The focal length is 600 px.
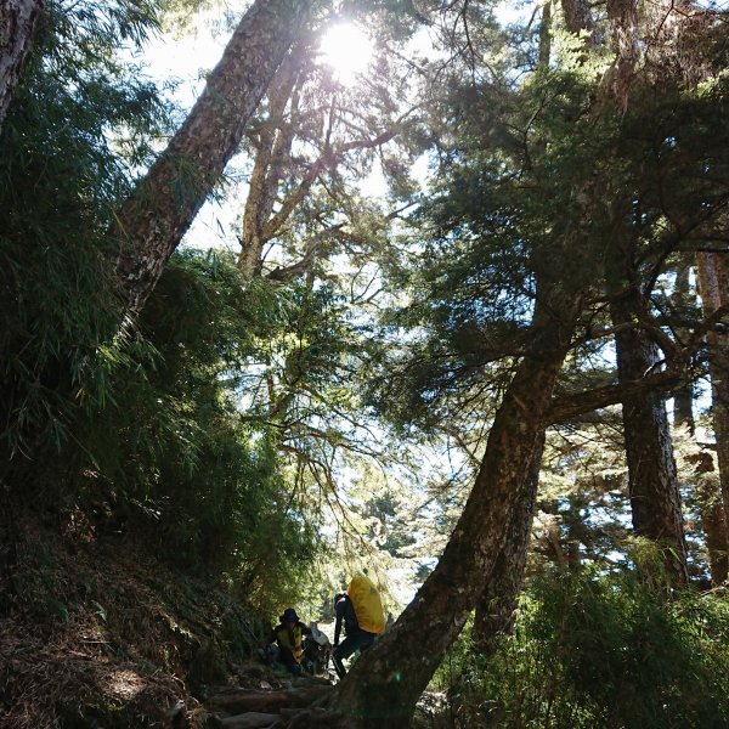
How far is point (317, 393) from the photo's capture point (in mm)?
8234

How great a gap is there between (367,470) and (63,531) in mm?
5550

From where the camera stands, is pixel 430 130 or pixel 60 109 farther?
pixel 430 130

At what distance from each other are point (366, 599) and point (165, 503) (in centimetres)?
247

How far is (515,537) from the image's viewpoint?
20.0 ft

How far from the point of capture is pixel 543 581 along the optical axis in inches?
135

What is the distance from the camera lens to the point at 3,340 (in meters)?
3.28

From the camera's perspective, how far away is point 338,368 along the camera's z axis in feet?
26.7

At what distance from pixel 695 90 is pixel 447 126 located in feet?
11.9

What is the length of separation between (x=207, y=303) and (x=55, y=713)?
10.8 ft

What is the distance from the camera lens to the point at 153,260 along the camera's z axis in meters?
4.29

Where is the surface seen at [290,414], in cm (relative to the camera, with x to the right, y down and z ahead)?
(-108, 74, 879)

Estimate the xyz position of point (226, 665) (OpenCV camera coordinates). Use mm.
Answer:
(-1380, 3008, 5969)

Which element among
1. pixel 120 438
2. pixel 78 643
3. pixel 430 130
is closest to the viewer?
pixel 78 643

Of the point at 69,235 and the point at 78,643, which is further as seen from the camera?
the point at 78,643

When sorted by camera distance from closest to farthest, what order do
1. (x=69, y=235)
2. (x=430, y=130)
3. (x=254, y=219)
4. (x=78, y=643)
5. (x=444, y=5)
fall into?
(x=69, y=235) → (x=78, y=643) → (x=444, y=5) → (x=430, y=130) → (x=254, y=219)

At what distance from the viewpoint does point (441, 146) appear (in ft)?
24.5

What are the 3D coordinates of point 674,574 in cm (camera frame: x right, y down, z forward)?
(280, 189, 538)

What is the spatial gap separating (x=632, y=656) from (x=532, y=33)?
7707 millimetres

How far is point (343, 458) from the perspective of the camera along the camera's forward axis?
9797 millimetres

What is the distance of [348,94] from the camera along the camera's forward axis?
9.43m

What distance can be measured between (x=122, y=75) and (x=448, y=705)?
472 cm

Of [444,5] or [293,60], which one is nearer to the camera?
[444,5]
